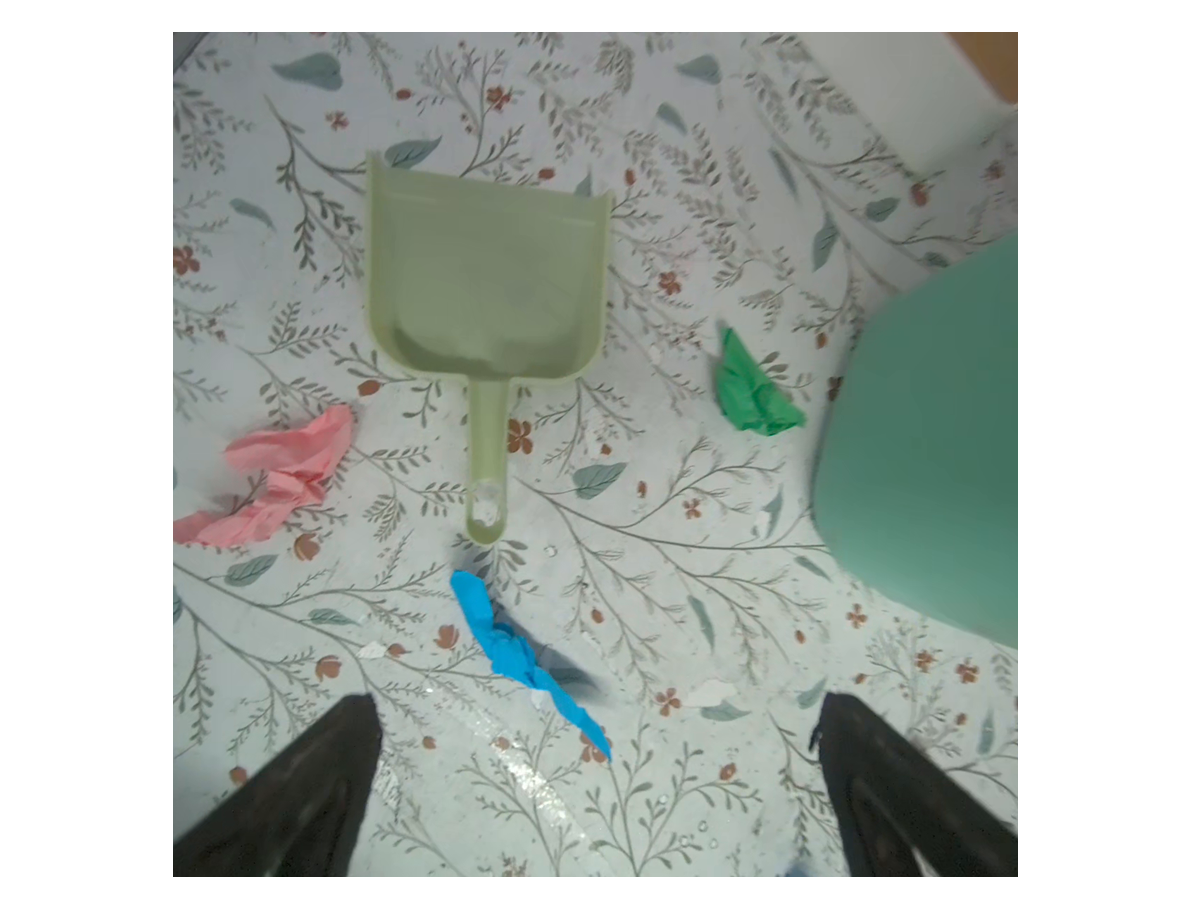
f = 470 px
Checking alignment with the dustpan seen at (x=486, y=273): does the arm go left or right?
left
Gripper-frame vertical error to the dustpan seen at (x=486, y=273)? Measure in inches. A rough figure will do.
up: 2
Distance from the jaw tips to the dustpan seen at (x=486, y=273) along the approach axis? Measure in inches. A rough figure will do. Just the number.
9
